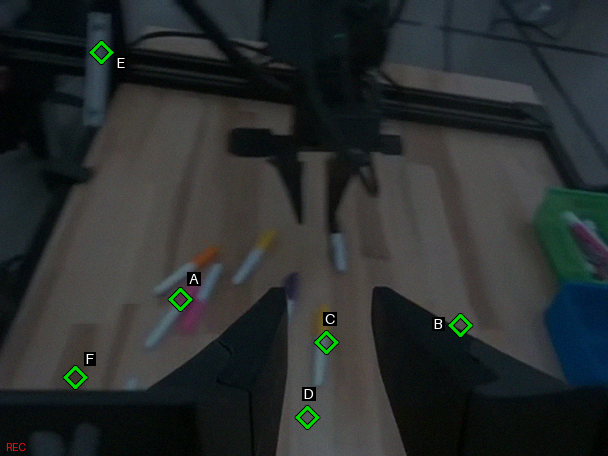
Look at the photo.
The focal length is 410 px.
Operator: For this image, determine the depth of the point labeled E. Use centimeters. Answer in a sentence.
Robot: The camera's distance to the point labeled E comes out to 55.8cm.
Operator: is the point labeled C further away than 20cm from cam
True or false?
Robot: True.
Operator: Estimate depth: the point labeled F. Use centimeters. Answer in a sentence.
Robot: The camera is separated from the point labeled F by 37.1cm.
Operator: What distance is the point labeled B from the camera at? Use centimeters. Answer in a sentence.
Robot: The camera is separated from the point labeled B by 48.2cm.
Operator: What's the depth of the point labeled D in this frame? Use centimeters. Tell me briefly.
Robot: The depth of the point labeled D is 39.0cm.
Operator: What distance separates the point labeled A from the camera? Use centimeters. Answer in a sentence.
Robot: The point labeled A appears at a camera distance of 42.8cm.
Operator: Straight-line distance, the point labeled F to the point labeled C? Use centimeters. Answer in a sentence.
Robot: The direct distance between the point labeled F and the point labeled C works out to 24.4cm.
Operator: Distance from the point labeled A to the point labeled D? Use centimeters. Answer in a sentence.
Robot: The point labeled A lies at a distance from the point labeled D of about 17.4cm.
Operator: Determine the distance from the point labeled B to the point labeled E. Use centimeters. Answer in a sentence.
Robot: Measured point to point, the point labeled B and the point labeled E are 58.7cm apart.
